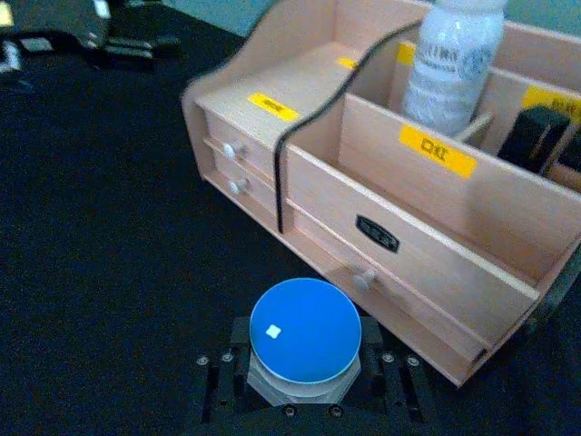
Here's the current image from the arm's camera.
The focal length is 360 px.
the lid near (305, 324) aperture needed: 0.047 m
